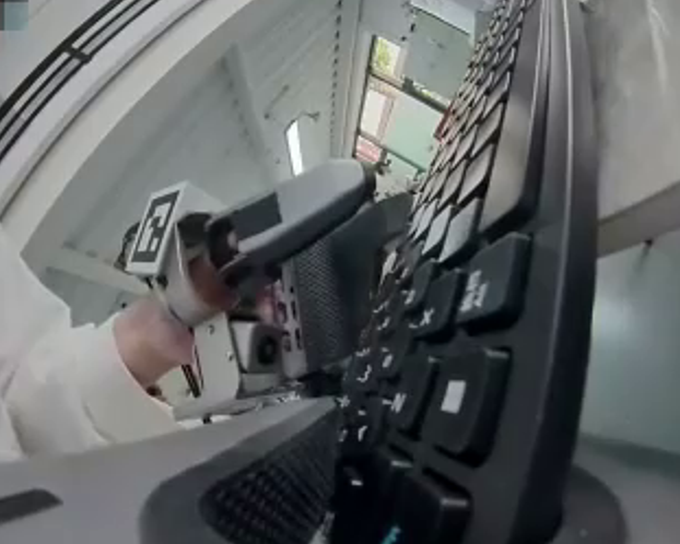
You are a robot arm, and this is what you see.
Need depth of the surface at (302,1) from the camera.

281.0 cm

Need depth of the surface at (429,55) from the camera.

307.2 cm

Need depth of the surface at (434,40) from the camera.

285.9 cm

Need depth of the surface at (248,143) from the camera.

369.6 cm

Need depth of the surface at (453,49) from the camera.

281.5 cm

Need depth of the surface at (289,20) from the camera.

288.4 cm

